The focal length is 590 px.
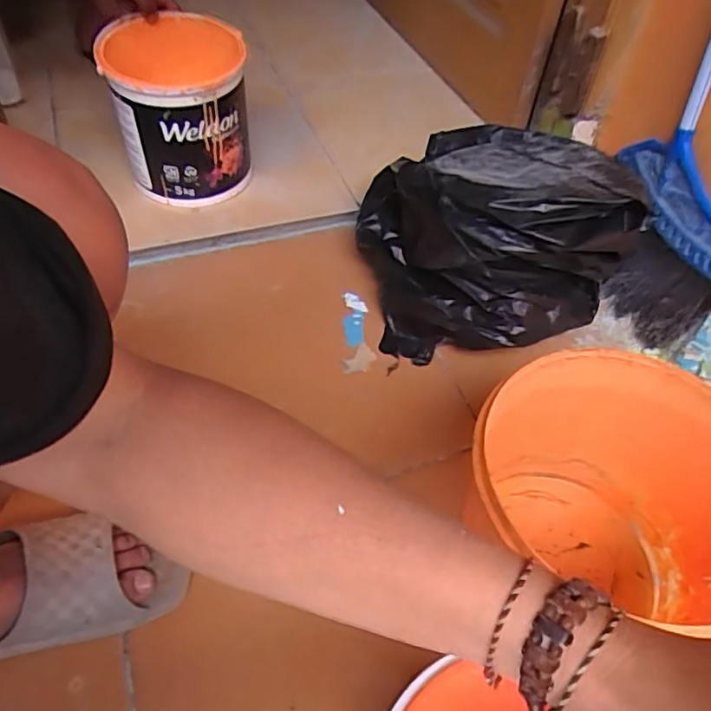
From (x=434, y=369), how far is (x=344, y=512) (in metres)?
0.485

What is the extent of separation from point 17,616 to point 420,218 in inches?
21.81

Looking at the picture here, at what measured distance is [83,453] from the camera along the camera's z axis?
25.2 cm

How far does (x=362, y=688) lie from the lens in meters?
0.481

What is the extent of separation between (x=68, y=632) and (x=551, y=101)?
3.162ft

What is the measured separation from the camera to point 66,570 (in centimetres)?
48.5

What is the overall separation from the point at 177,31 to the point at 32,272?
78.8 centimetres

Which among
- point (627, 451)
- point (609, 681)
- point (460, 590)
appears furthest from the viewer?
point (627, 451)

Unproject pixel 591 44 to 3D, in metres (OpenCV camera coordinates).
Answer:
(0.343, -0.452, 0.863)

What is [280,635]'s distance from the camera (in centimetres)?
50.9

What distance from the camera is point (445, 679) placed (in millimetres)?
364

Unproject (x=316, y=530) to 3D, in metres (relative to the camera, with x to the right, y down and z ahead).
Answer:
(-0.015, 0.067, 0.228)

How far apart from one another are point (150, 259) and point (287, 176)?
0.858 feet

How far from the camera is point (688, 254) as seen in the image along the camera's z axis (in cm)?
80.1

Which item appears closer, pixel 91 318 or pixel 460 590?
pixel 460 590

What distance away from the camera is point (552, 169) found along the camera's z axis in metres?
0.684

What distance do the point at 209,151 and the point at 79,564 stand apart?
0.546 m

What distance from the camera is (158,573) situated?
53.2 centimetres

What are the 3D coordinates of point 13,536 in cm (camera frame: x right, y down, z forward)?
(-29.6, 15.7, 51.4)

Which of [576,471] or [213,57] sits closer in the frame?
[576,471]

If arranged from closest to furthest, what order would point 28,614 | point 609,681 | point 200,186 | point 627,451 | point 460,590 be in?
point 609,681 < point 460,590 < point 28,614 < point 627,451 < point 200,186

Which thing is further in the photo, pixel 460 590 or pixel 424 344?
pixel 424 344

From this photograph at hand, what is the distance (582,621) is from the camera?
0.623ft
